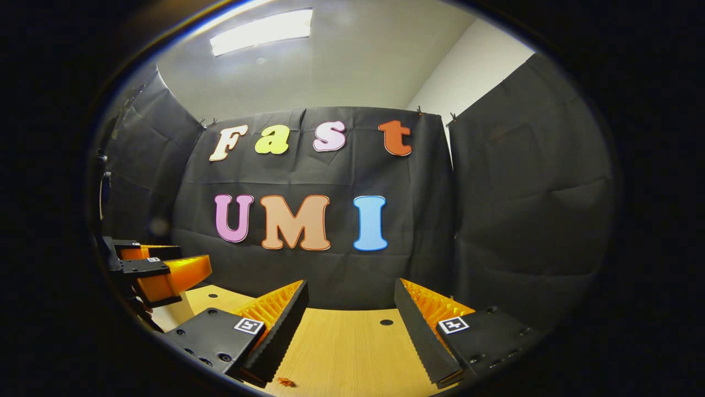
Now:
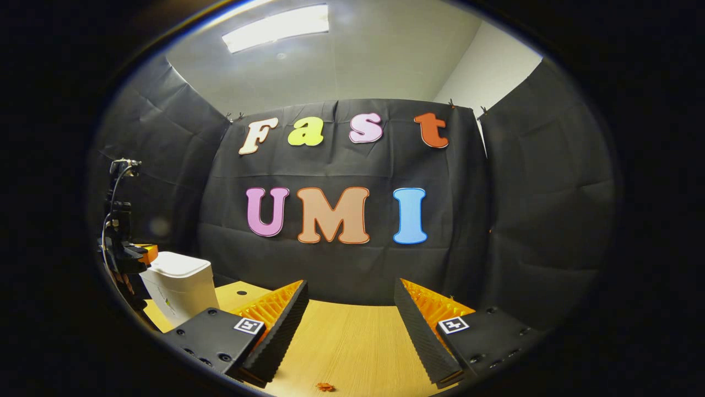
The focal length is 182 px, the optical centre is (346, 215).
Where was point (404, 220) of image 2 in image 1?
[364, 228]
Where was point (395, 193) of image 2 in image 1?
[356, 201]
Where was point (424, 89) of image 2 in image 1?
[397, 96]
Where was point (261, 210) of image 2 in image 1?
[228, 217]
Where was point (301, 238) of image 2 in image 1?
[264, 244]
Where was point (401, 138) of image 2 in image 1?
[364, 146]
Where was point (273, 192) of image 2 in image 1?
[239, 199]
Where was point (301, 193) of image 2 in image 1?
[264, 200]
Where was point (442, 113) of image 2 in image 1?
[408, 121]
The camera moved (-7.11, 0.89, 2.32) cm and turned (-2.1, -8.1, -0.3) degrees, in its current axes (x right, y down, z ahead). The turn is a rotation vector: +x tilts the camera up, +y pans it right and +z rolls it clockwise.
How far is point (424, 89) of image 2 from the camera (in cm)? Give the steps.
Same point in image 1: (397, 96)
Lens distortion: too large to triangulate
Depth ≈ 168.4 cm
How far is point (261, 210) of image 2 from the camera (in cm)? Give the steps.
Same point in image 1: (228, 217)
Lens distortion: too large to triangulate
Depth ≈ 99.9 cm
